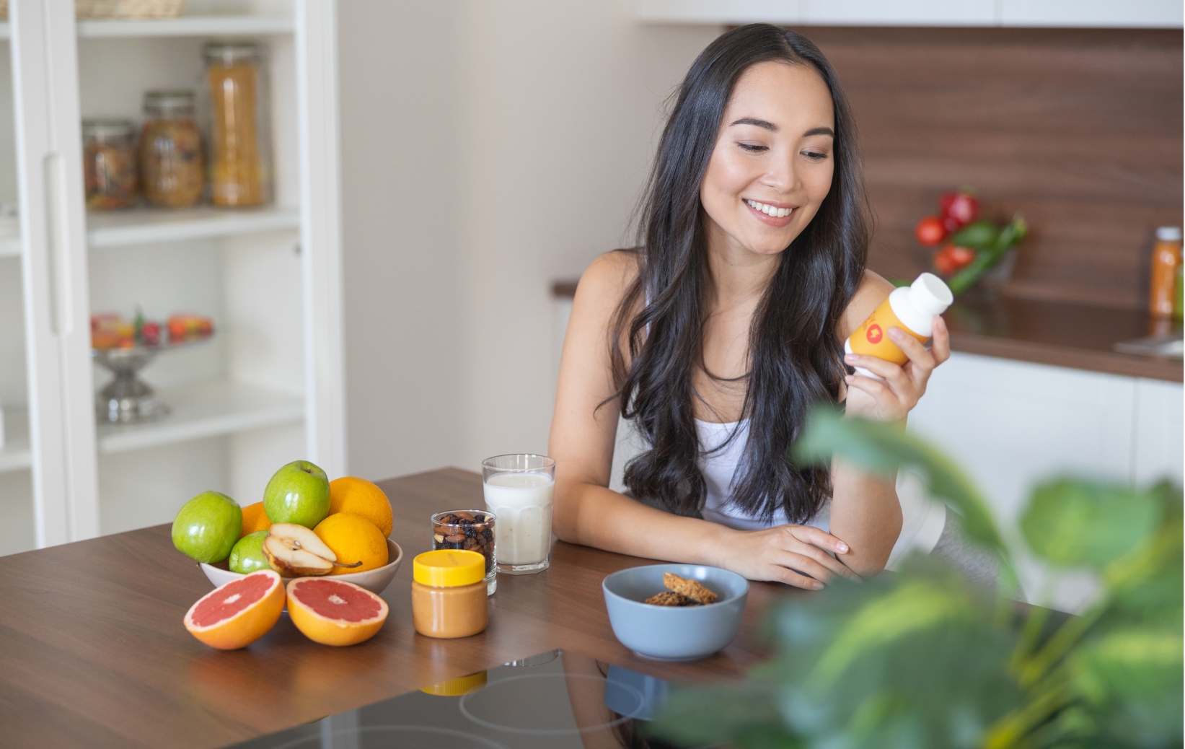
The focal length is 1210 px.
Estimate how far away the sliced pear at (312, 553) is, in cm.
109.2
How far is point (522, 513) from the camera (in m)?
1.25
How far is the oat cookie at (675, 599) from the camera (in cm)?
102.8
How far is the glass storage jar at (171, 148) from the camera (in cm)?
234.4
